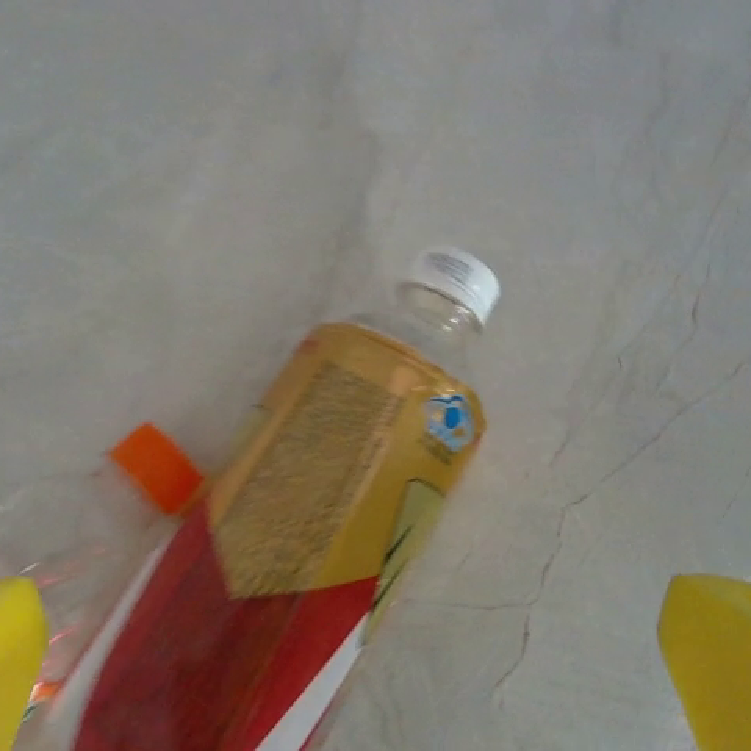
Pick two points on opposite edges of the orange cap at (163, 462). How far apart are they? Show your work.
True span: about 1.7 cm
Endpoints: (139, 487), (179, 447)
Span in pixels = sqrt((179 - 139)^2 + (487 - 447)^2) = 57 px
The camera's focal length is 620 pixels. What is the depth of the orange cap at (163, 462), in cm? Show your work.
Depth = focal length * true span / span in pixels = 620 * 1.7 / 57 = 18.5 cm
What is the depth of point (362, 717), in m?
0.202
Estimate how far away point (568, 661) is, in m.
0.205
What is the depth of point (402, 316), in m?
0.236
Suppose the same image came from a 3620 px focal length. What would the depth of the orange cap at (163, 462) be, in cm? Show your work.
Depth = focal length * true span / span in pixels = 3620 * 1.7 / 57 = 108.0 cm
